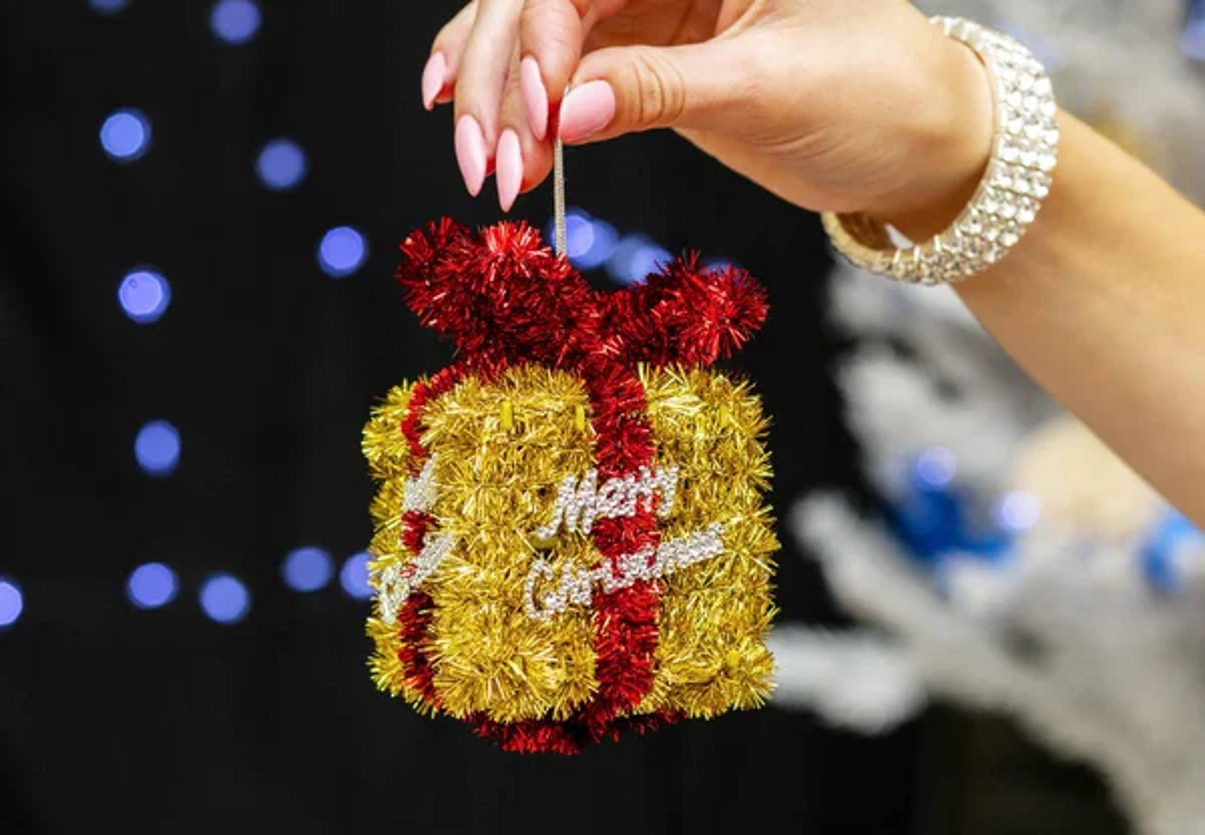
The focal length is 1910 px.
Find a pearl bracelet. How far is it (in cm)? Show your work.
Pixel: (993, 191)
Endpoints: (908, 282), (1043, 67)
Span in pixels = √((1043 - 908)² + (282 - 67)²) = 254 px
Actual span ≈ 6.3 cm
Distance from the camera = focal length × actual span / span in pixels = 1910 × 6.3 / 254 = 47.4 cm
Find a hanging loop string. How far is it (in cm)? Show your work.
Pixel: (559, 197)
Endpoints: (559, 137), (559, 253)
Span in pixels = 253 - 137 = 116 px
Actual span ≈ 2.6 cm
Distance from the camera = focal length × actual span / span in pixels = 1910 × 2.6 / 116 = 42.8 cm
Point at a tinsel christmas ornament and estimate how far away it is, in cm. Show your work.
Pixel: (569, 498)
Endpoints: (533, 229), (581, 747)
Span in pixels = √((581 - 533)² + (747 - 229)²) = 520 px
Actual span ≈ 11.5 cm
Distance from the camera = focal length × actual span / span in pixels = 1910 × 11.5 / 520 = 42.2 cm
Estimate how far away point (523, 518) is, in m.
0.415
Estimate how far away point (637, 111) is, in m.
0.414
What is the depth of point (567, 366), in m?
0.424
